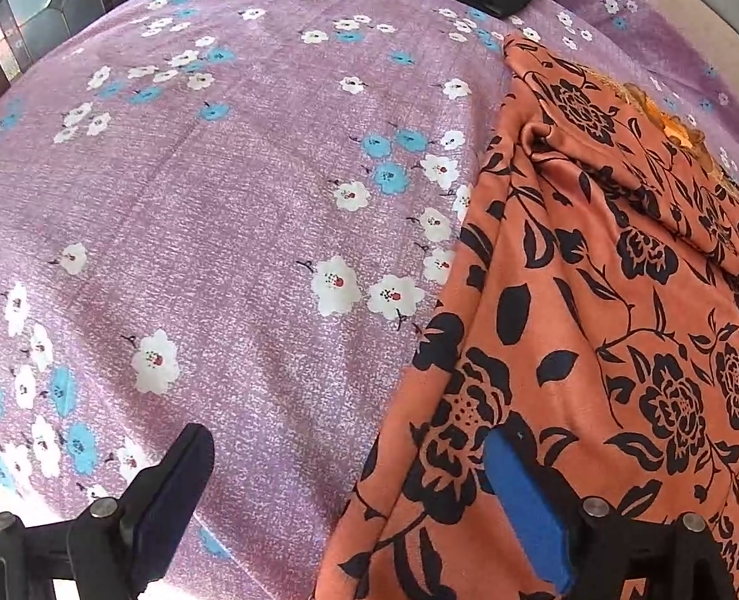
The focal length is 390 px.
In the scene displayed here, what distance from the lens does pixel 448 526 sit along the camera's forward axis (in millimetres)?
122

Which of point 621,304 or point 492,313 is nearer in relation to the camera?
point 492,313

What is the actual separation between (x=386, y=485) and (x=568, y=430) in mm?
84

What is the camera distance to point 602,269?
0.194m

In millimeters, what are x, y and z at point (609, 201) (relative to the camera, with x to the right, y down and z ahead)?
(148, -62, 199)

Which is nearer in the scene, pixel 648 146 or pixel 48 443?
pixel 48 443

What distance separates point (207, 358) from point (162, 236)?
68mm

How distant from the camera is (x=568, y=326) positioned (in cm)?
16.0

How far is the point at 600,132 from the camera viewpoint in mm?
246

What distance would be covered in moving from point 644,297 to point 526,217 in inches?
3.67

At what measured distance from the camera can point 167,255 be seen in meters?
0.161

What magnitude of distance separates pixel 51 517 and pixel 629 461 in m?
0.271

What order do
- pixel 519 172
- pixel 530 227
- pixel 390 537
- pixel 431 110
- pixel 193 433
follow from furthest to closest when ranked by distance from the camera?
pixel 431 110 > pixel 519 172 > pixel 530 227 > pixel 390 537 > pixel 193 433

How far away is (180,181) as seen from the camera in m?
0.180

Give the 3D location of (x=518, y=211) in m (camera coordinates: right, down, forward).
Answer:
(0.078, -0.047, 0.188)

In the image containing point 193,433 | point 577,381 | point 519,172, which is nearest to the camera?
point 193,433

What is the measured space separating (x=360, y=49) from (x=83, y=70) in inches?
9.67

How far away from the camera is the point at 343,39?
0.274 meters

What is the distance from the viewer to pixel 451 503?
12.6 cm

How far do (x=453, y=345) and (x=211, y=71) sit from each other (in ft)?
0.827

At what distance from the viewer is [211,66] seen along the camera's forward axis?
0.236 m

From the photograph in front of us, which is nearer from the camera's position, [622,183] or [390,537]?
[390,537]

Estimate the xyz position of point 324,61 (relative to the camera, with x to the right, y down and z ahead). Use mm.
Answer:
(-31, -182, 252)
